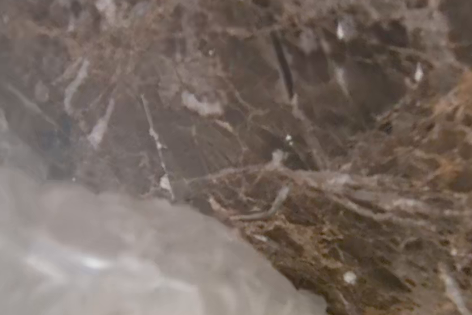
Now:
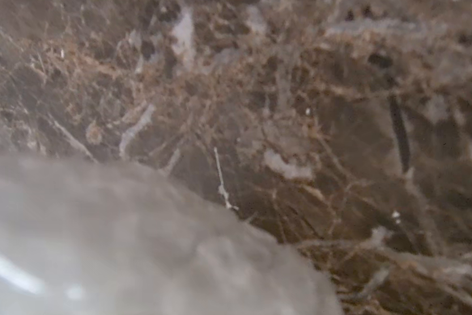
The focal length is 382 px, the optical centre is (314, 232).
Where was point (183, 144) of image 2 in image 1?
[115, 93]
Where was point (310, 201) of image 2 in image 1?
[222, 133]
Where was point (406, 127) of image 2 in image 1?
[287, 59]
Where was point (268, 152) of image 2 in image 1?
[184, 93]
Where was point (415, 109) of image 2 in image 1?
[291, 42]
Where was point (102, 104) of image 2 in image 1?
[45, 63]
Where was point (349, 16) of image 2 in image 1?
out of view
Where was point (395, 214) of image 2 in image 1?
[288, 137]
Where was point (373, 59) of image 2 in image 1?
[255, 0]
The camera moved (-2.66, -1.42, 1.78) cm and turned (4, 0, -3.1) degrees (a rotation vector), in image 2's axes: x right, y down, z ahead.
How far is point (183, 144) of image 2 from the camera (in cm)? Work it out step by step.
Same point in image 1: (115, 93)
Lens distortion: small, but non-square pixels can throw off triangulation
Depth ≈ 12.0 cm
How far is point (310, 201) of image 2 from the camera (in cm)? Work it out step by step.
Same point in image 1: (222, 133)
Lens distortion: small, but non-square pixels can throw off triangulation
Depth ≈ 10.4 cm
